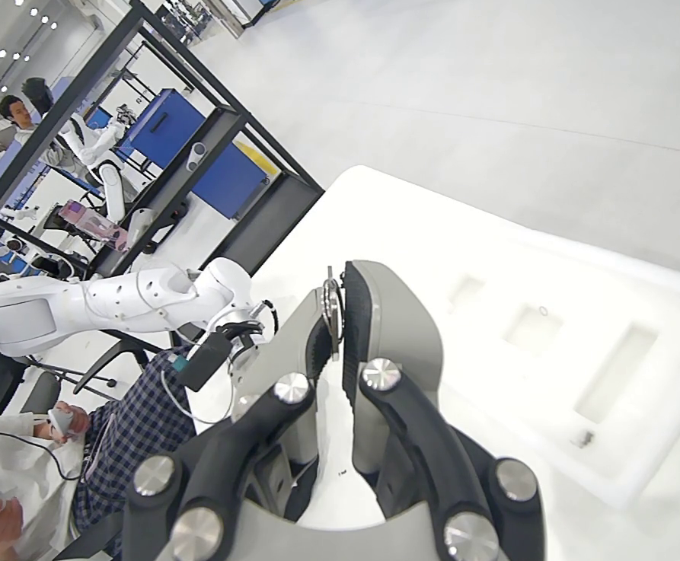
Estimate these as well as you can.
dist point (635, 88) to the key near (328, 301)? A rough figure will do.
156 cm
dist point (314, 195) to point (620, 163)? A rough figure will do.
95 cm
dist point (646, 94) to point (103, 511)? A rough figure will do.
189 cm
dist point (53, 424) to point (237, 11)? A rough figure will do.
558 cm
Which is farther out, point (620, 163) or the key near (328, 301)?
Point (620, 163)
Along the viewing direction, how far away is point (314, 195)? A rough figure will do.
120 cm
